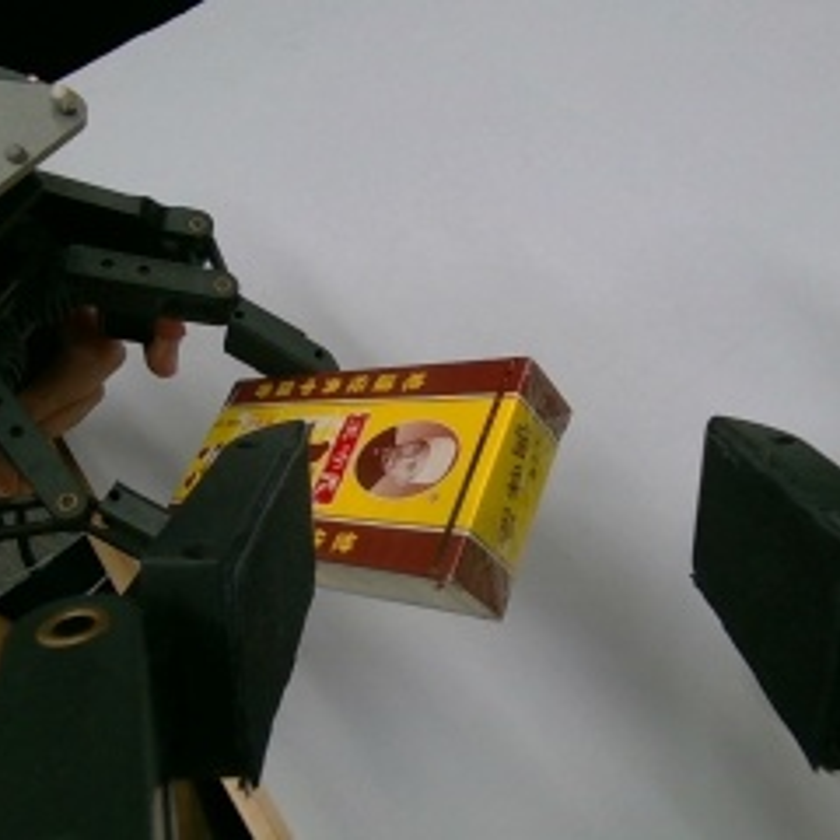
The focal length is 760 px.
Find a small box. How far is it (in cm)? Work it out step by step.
Pixel: (432, 442)
Edge pixels: (349, 589), (389, 368)
Span in the image = sqrt((389 - 349)**2 + (589 - 368)**2) = 225 px
Actual span ~ 6.0 cm
Depth = focal length * actual span / span in the image = 760 * 6.0 / 225 = 20.3 cm
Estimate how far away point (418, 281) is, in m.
0.382
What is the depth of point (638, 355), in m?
0.339
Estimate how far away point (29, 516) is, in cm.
20.0
